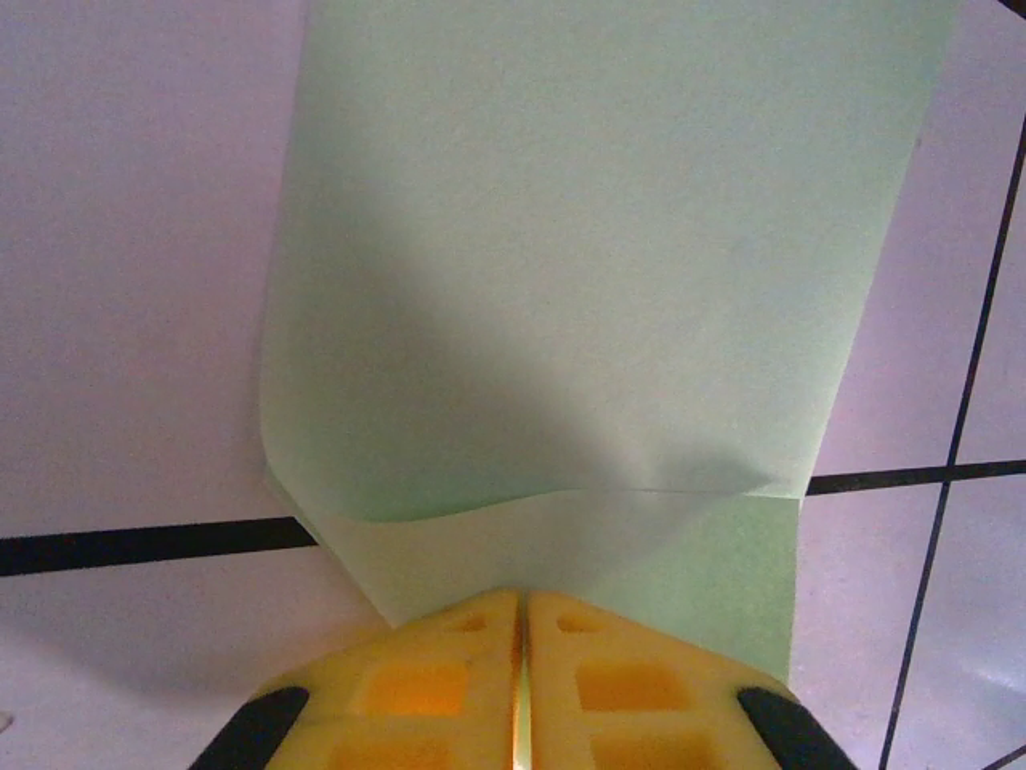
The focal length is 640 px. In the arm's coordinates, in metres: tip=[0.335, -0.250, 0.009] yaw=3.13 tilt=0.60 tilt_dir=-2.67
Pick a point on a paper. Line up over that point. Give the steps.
Paper: pixel (582, 228)
Going straight down, the gripper lands at: (516, 617)
Error right in the picture ~ 0.010 m
Error up in the picture ~ 0.056 m
Picture right, in the arm's axes = (cos(yaw), sin(yaw)) = (cos(3.13), sin(3.13)) = (-1.000, 0.012)
Picture up, in the arm's axes = (-sin(yaw), cos(yaw)) = (-0.012, -1.000)
Move = error right * picture right + error up * picture up = 0.010 * (-1.000, 0.012) + 0.056 * (-0.012, -1.000) = (-0.011, -0.056) m
Goal = tip + move = (0.335, -0.250) + (-0.011, -0.056) = (0.324, -0.306) m
Length of the move = sqrt((-0.011)**2 + (-0.056)**2) = 0.057 m
Already lined up (within 0.02 m)? 0.057 >= 0.02, so no
